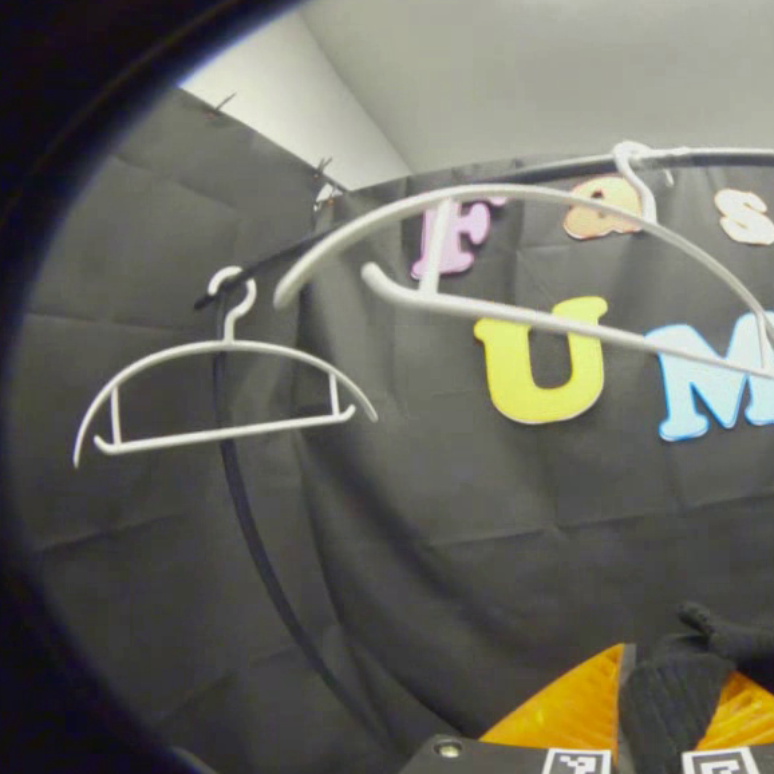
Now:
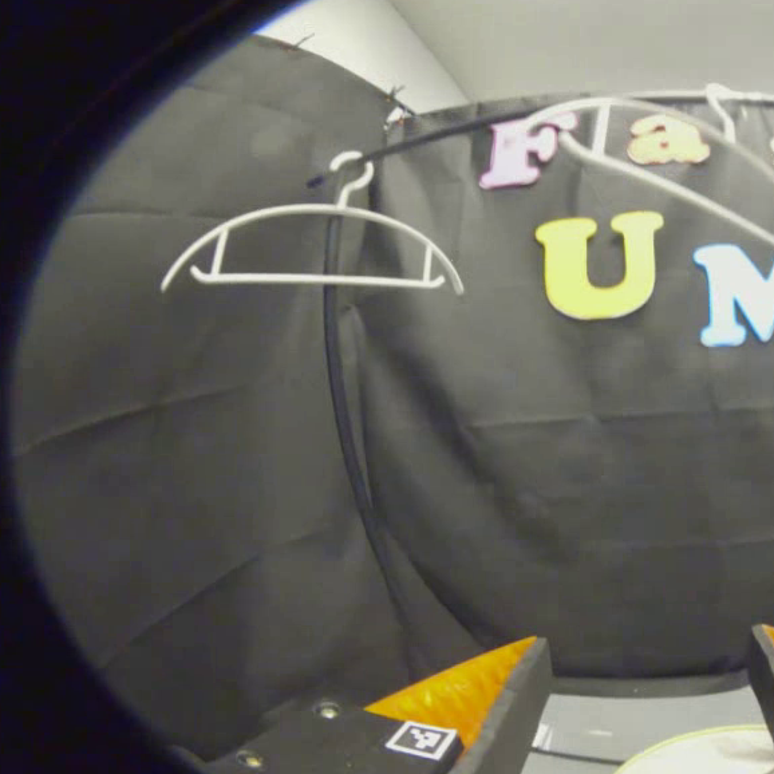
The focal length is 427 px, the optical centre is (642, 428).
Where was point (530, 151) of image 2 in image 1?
[462, 234]
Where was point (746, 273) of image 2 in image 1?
[701, 355]
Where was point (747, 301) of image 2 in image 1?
[706, 387]
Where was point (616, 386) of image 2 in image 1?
[574, 492]
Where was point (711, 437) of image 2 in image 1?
[683, 536]
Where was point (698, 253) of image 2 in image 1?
[648, 338]
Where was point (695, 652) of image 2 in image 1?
hidden
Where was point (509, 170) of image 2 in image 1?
[441, 257]
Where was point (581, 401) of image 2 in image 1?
[540, 511]
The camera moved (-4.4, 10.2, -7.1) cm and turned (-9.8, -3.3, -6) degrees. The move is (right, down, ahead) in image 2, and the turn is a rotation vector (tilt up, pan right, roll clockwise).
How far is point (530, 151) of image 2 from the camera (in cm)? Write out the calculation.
Same point in image 1: (462, 234)
Lens distortion: too large to triangulate
Depth by eye ≈ 101.1 cm
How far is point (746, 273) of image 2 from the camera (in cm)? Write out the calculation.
Same point in image 1: (701, 355)
Lens distortion: too large to triangulate
Depth by eye ≈ 105.7 cm
